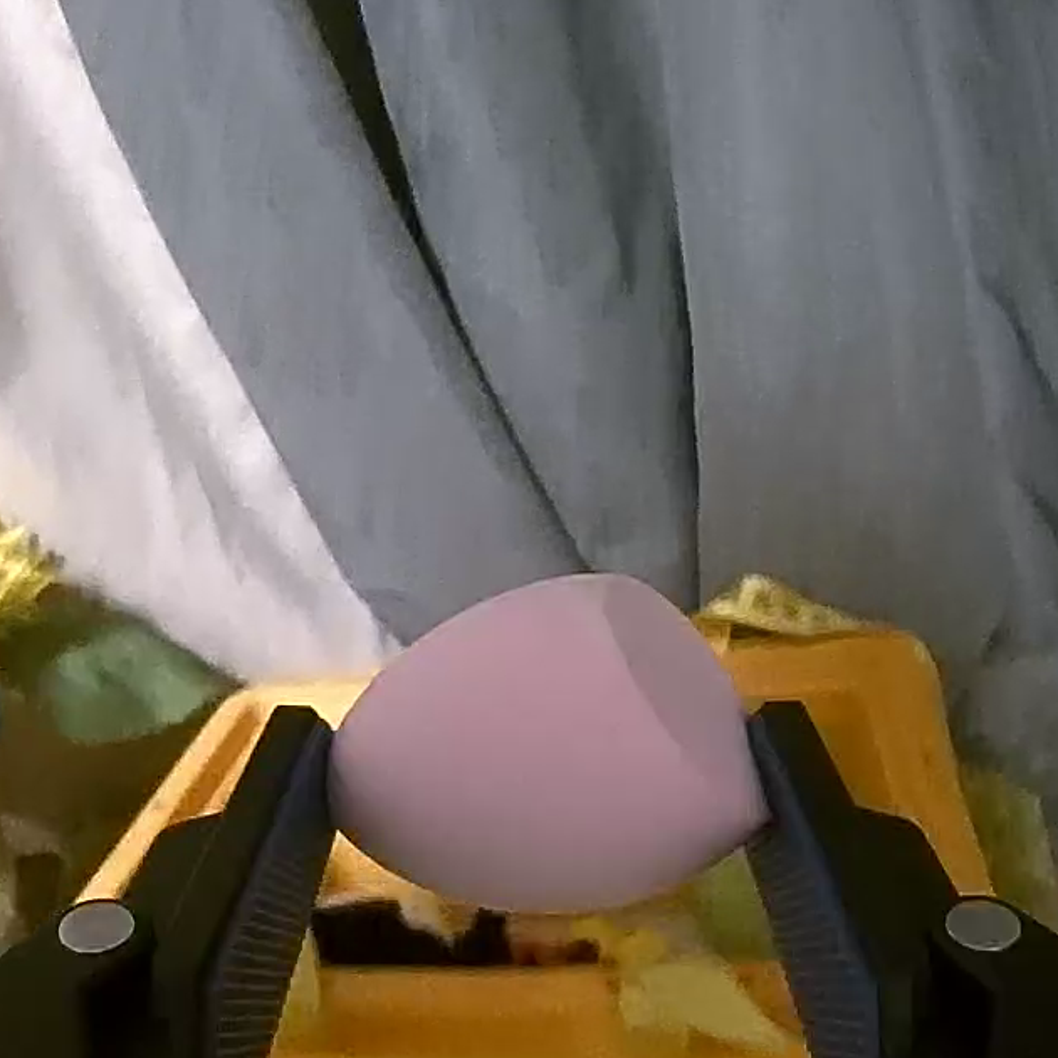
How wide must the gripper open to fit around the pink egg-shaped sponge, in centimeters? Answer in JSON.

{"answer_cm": 4.7}

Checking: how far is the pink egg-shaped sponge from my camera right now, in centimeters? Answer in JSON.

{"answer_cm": 10.2}

